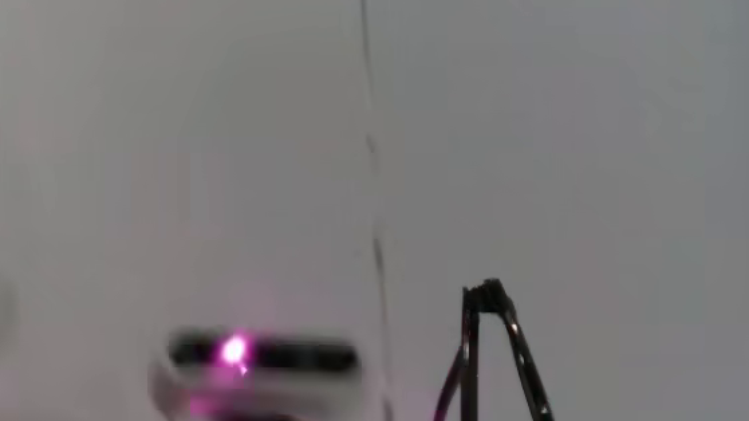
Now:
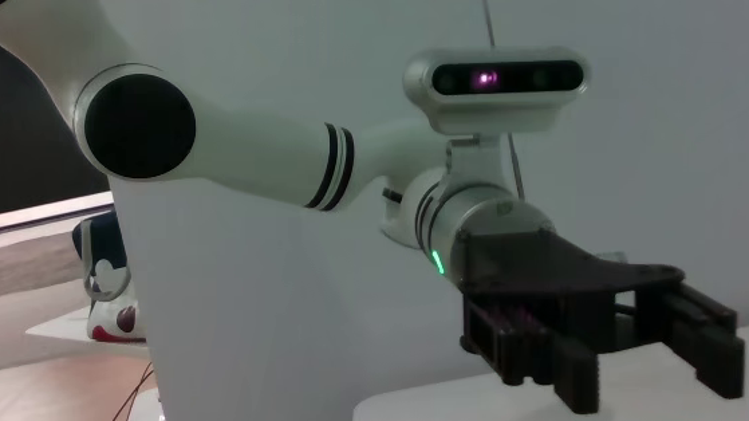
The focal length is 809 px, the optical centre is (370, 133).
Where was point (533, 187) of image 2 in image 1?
out of view
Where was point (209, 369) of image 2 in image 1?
out of view
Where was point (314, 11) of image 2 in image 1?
[200, 249]
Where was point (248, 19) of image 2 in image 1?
[126, 249]
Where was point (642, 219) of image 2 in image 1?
out of view
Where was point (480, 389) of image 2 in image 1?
out of view
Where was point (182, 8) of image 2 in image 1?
[56, 230]
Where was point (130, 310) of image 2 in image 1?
out of view
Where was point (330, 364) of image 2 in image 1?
out of view
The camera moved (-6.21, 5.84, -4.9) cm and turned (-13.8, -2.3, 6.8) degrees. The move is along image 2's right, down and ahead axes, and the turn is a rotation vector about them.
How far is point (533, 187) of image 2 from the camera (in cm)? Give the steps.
Same point in image 1: out of view, so can't triangulate
Depth: about 76.0 cm
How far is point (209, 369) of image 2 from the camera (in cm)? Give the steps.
Same point in image 1: out of view, so can't triangulate
Depth: about 77.6 cm
